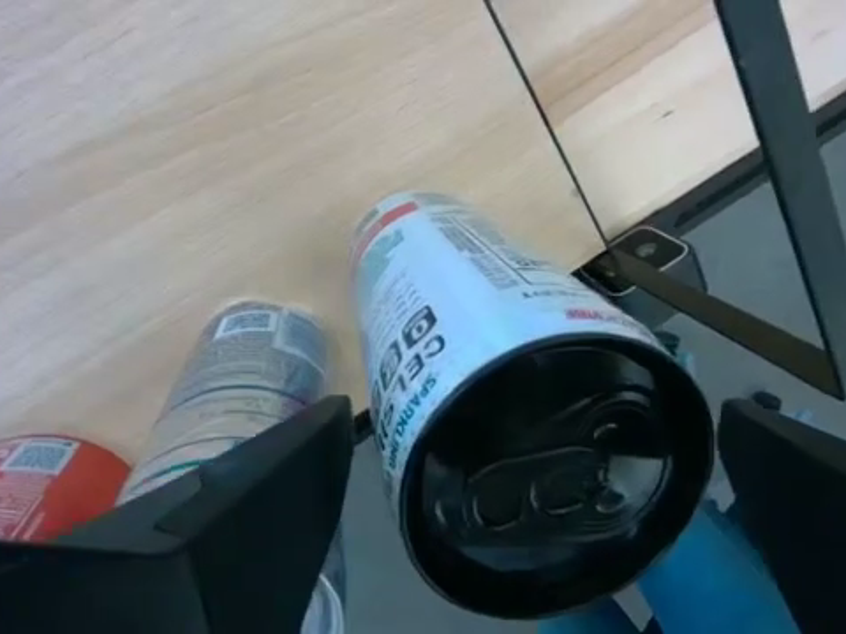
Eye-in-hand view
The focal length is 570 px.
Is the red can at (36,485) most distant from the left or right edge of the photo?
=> Right
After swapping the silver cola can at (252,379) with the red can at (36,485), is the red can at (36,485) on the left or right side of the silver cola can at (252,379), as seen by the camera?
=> Right
